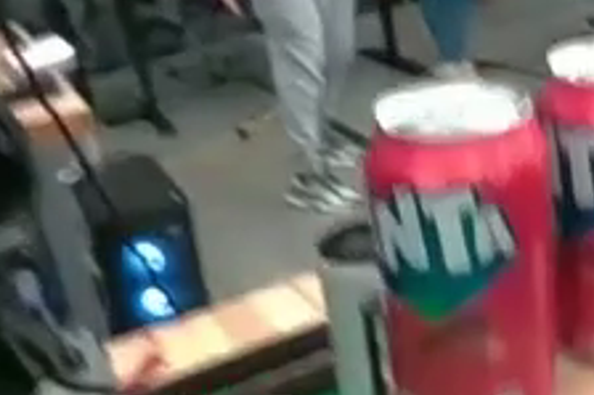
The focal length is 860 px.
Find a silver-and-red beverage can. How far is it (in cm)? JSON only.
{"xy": [460, 157], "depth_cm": 27.5}
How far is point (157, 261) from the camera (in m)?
1.967
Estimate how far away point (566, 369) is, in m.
0.357
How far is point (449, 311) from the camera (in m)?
0.298
